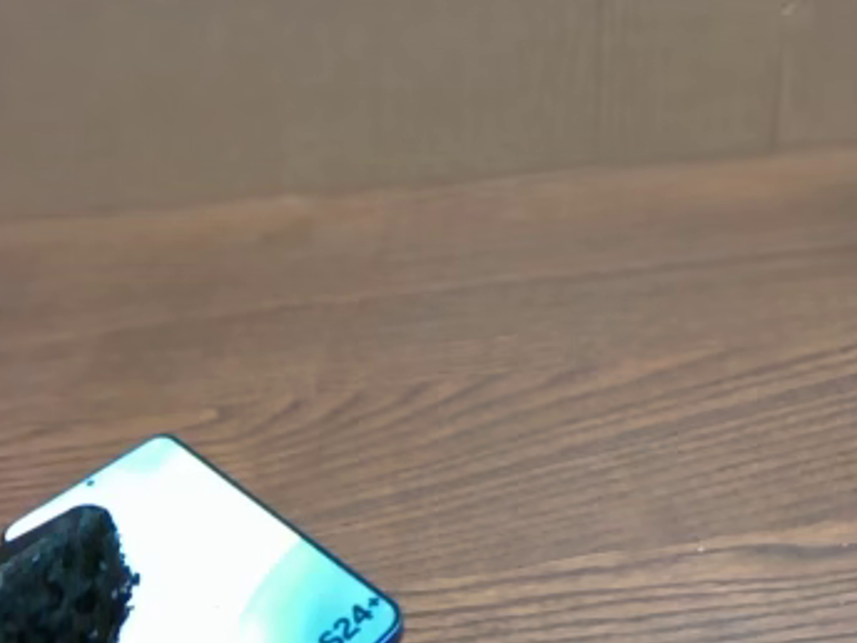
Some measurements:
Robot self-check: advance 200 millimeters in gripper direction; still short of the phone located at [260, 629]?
no
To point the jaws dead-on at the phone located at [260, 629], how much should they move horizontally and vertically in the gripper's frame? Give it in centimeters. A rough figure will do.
left by 9 centimeters / down by 16 centimeters
